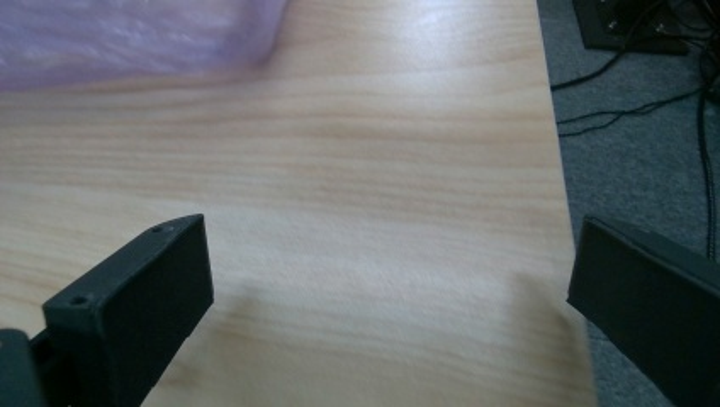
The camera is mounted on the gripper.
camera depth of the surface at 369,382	9.4 cm.
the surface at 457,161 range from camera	12.6 cm.
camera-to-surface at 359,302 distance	10.4 cm.
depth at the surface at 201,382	9.4 cm.
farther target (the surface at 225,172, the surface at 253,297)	The surface at 225,172.
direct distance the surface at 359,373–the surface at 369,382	0.3 cm.
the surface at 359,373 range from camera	9.5 cm.
